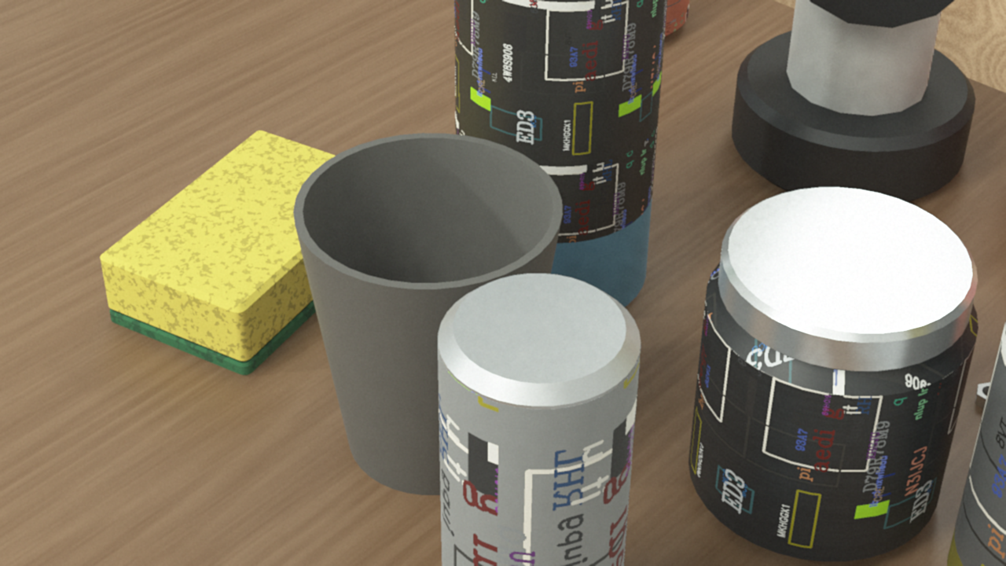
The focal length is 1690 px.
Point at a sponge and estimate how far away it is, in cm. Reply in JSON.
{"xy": [221, 259], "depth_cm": 62.7}
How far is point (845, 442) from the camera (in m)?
0.51
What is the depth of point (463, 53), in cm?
60.1
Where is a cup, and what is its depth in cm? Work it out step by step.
Position in the image: (412, 237)
Edge pixels: (339, 404), (472, 137)
Span in the image = √((472 − 339)² + (404 − 137)²) = 298 px
Real span ≈ 10.1 cm
Distance = focal length × real span / span in the image = 1690 × 10.1 / 298 = 57.3 cm
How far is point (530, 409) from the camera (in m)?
0.42
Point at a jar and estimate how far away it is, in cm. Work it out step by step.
Position in the image: (831, 373)
Edge pixels: (698, 359), (964, 389)
Span in the image = √((964 − 698)² + (389 − 359)²) = 268 px
Real span ≈ 8.3 cm
Distance = focal length × real span / span in the image = 1690 × 8.3 / 268 = 52.3 cm
